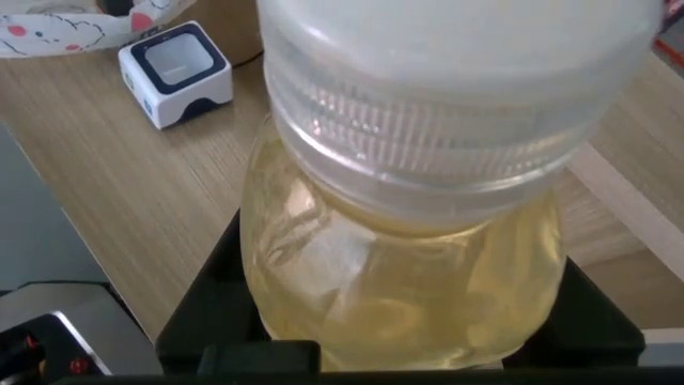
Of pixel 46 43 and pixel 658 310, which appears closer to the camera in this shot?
pixel 658 310

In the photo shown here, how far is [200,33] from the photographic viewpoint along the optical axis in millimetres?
452

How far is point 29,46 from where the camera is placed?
1.270ft

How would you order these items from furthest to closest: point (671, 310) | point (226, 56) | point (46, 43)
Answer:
point (226, 56), point (46, 43), point (671, 310)

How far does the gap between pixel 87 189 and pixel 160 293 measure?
0.488 ft

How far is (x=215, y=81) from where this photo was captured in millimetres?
440

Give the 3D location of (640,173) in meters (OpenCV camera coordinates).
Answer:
(0.232, -0.012, 0.266)

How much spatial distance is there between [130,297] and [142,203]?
0.351 feet

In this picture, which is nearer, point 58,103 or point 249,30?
point 58,103

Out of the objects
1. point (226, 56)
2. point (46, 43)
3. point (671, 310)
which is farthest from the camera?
point (226, 56)

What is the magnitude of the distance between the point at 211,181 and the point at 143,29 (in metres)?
0.20

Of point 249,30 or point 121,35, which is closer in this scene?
point 121,35

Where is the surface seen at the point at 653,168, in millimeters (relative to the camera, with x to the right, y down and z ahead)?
(251, -17, 277)

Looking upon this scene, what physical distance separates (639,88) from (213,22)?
0.58 m

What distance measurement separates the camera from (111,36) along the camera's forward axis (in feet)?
1.36

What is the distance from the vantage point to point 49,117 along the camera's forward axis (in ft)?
1.36

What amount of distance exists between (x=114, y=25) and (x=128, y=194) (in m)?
0.20

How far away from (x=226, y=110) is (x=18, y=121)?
235 millimetres

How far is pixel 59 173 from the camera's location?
15.36 inches

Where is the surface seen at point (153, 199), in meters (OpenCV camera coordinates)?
(-0.222, 0.011, 0.410)

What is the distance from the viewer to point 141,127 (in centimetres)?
44.5

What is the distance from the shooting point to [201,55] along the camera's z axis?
44.2 centimetres

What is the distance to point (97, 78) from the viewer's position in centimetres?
45.7
